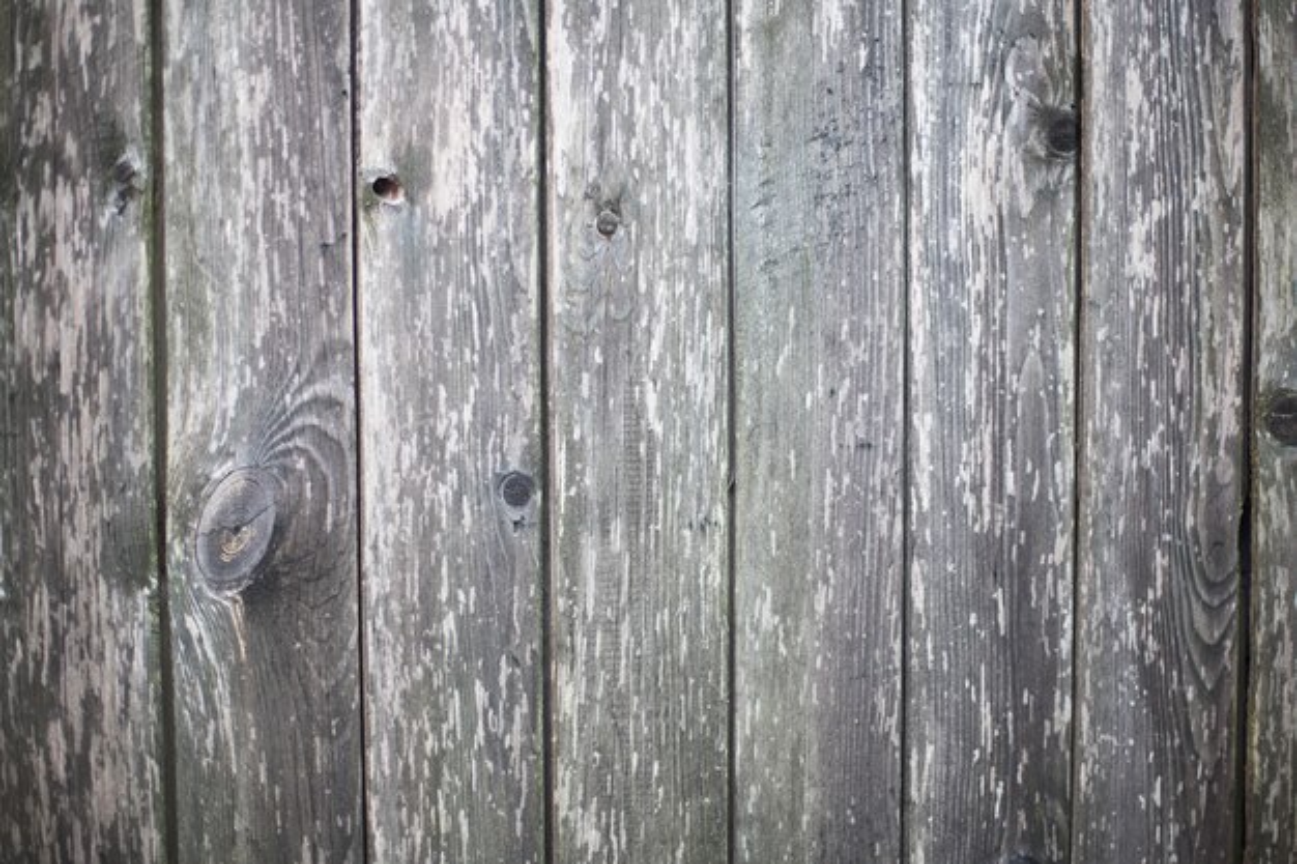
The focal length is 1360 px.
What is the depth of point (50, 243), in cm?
70.1
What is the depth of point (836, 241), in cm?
70.3
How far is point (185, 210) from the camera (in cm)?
69.5
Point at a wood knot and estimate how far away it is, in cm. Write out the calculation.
Position in the image: (237, 531)
Endpoints: (220, 595), (251, 469)
Size in the image = √((251 - 220)² + (595 - 469)²) = 130 px
Physical size ≈ 6.7 cm
Distance from the camera = focal length · physical size / size in the image = 1360 · 6.7 / 130 = 70.1 cm
